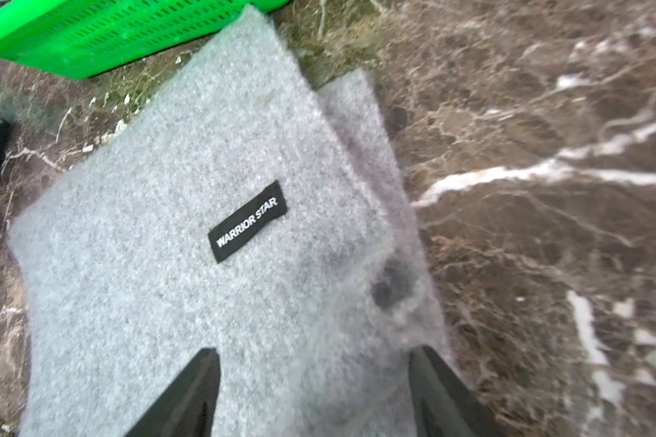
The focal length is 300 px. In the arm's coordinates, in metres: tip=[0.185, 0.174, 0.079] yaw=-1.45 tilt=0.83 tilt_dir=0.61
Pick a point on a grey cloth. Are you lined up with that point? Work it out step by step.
Grey cloth: at (315, 310)
Going straight down, the gripper lands at: (374, 330)
Error right in the picture ≈ -0.015 m
Error up in the picture ≈ 0.012 m
Picture right, in the arm's axes = (cos(yaw), sin(yaw)) = (cos(-1.45), sin(-1.45)) = (0.121, -0.993)
Picture up, in the arm's axes = (-sin(yaw), cos(yaw)) = (0.993, 0.121)
Move = error right × picture right + error up × picture up = -0.015 × (0.121, -0.993) + 0.012 × (0.993, 0.121) = (0.010, 0.016) m
Goal = tip + move = (0.185, 0.174) + (0.010, 0.016) = (0.195, 0.190) m
Length of the move = √(0.010² + 0.016²) = 0.019 m
Lined up (within 0.02 m)? 0.019 < 0.02, so yes
